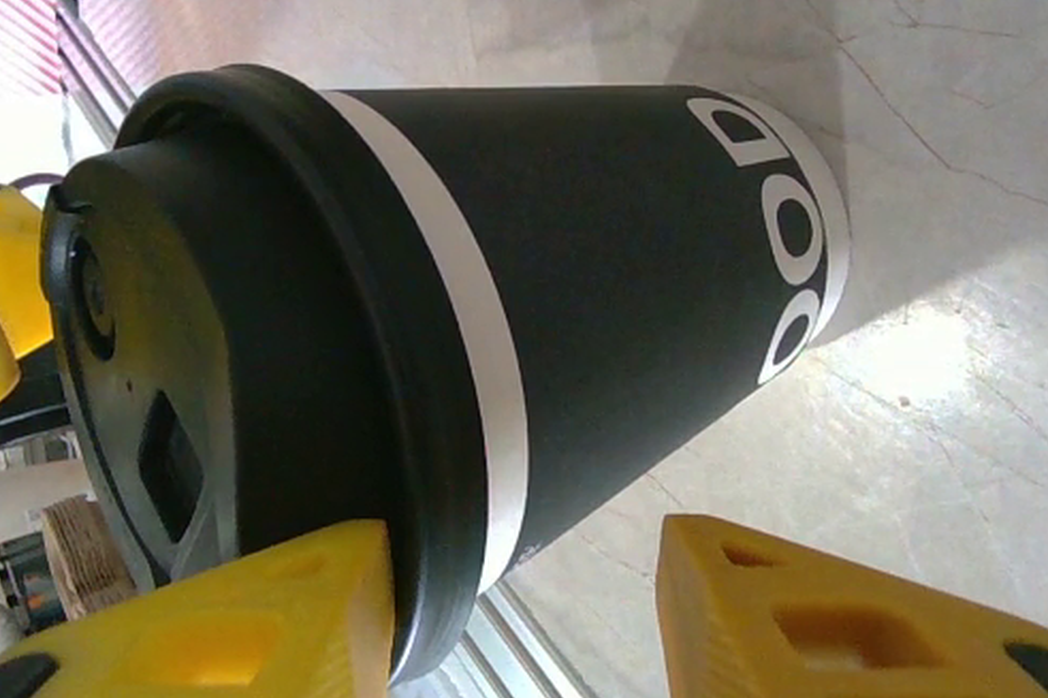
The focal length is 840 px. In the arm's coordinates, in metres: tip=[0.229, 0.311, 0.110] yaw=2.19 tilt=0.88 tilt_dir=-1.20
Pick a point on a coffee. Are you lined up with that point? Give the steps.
Coffee: pixel (564, 291)
Where the gripper would land if lowered vertically: (522, 564)
Error right in the picture ≈ -0.009 m (as if seen from straight overhead; perspective puts the point's pixel right of the landing spot)
Error up in the picture ≈ 0.026 m
Picture right, in the arm's axes = (cos(yaw), sin(yaw)) = (cos(2.19), sin(2.19)) = (-0.580, 0.814)
Picture up, in the arm's axes = (-sin(yaw), cos(yaw)) = (-0.814, -0.580)
Move = error right × picture right + error up × picture up = -0.009 × (-0.580, 0.814) + 0.026 × (-0.814, -0.580) = (-0.016, -0.022) m
New position = tip + move = (0.229, 0.311) + (-0.016, -0.022) = (0.213, 0.289) m
Length of the move = √((-0.016)² + (-0.022)²) = 0.027 m
Lined up (within 0.02 m)? 0.027 ≥ 0.02, so no
